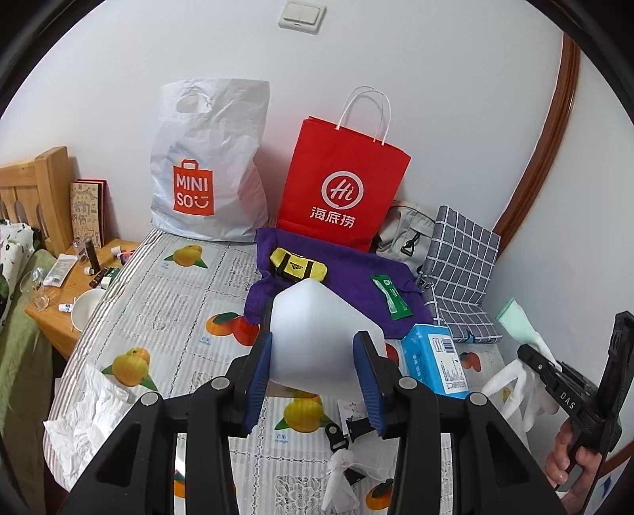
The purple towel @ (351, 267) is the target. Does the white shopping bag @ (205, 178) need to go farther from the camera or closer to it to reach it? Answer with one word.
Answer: Farther
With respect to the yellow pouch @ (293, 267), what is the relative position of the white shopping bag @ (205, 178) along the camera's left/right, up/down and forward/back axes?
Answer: 5.5 inches left; 5.7 inches up; 4.2 inches back
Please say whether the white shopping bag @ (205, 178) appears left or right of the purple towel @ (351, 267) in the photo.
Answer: Left
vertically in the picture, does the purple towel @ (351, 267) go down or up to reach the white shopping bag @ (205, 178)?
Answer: Up
